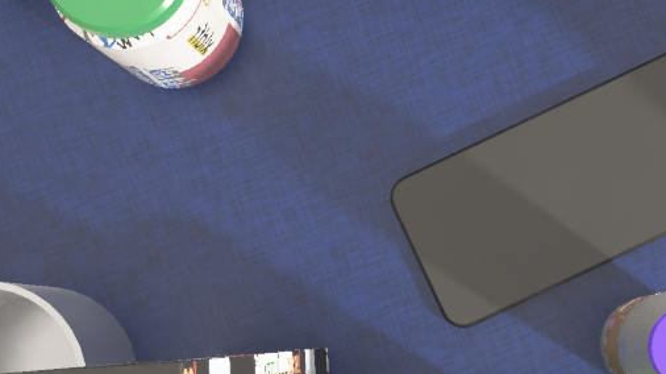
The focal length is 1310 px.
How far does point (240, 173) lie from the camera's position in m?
0.638

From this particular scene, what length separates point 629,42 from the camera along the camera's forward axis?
62.3 cm

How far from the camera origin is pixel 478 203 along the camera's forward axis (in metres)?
0.615

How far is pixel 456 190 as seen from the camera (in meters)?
0.617

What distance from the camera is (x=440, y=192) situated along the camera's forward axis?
61.7 cm

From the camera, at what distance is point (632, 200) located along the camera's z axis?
606mm

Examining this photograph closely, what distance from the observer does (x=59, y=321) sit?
22.00 inches

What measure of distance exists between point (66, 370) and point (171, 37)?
248 millimetres

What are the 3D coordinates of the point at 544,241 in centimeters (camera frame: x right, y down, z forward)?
(9.9, 2.5, 60.9)

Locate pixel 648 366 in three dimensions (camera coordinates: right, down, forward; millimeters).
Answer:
(120, 68, 492)

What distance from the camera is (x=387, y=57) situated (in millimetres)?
636

